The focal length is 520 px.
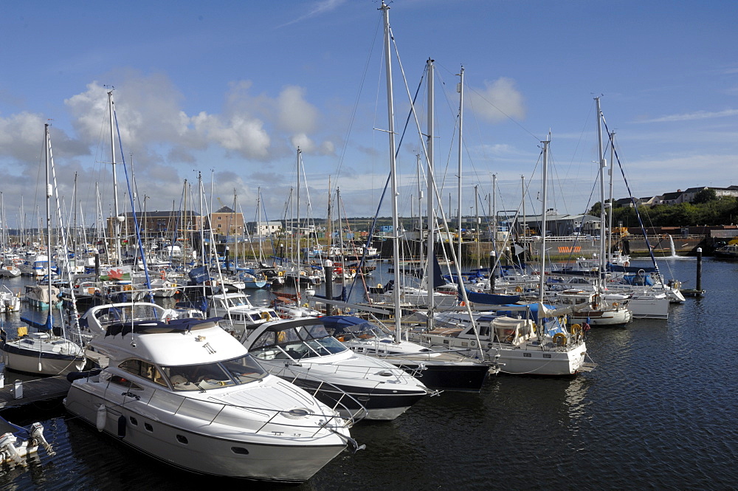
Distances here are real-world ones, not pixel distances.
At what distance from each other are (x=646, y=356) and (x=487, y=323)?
29.9ft

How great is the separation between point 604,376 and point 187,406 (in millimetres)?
17266

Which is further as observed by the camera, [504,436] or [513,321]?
[513,321]

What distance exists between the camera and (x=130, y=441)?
1331 centimetres

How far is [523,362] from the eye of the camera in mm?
21344

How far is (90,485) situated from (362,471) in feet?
21.4

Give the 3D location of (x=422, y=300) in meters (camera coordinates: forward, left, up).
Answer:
(37.50, -3.83, -3.91)

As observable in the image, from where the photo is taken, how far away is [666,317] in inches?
1400

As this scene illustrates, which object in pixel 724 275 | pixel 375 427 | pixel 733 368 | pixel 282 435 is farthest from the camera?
pixel 724 275

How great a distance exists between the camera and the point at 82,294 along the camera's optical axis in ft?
144

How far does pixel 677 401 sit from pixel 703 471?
5.66 metres

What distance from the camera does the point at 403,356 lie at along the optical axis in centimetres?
1869

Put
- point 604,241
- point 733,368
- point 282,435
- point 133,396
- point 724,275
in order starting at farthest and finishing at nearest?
point 724,275 → point 604,241 → point 733,368 → point 133,396 → point 282,435

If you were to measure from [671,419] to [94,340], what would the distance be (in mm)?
18095

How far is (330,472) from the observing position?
515 inches

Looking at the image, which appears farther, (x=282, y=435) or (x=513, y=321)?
(x=513, y=321)

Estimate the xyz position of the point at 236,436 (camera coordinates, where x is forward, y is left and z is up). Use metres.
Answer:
(11.16, 2.82, -4.07)

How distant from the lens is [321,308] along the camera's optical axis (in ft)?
115

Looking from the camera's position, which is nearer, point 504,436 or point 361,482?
point 361,482

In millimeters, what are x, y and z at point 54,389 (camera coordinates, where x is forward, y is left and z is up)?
(17562, 10524, -4823)

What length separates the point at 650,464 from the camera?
1376 centimetres

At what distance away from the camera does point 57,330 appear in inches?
1017

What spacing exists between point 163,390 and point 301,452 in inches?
161
